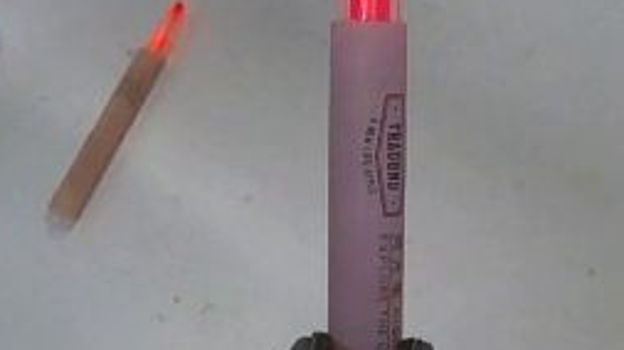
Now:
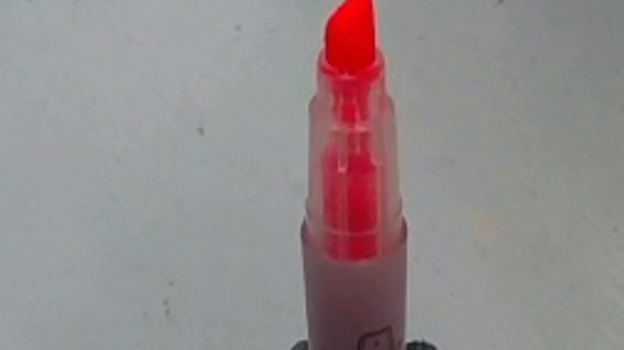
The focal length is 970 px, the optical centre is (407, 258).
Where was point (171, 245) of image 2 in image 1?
out of view
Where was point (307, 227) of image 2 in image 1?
moved
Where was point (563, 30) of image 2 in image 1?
out of view
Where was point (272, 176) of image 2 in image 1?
out of view
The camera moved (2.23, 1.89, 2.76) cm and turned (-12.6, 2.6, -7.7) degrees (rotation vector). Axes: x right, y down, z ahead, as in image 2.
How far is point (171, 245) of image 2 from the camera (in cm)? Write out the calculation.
Match in image 1: out of view, so can't triangulate
Estimated depth ≈ 29.7 cm
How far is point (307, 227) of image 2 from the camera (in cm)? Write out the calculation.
Match in image 1: it moved, so can't triangulate
Estimated depth ≈ 9.9 cm
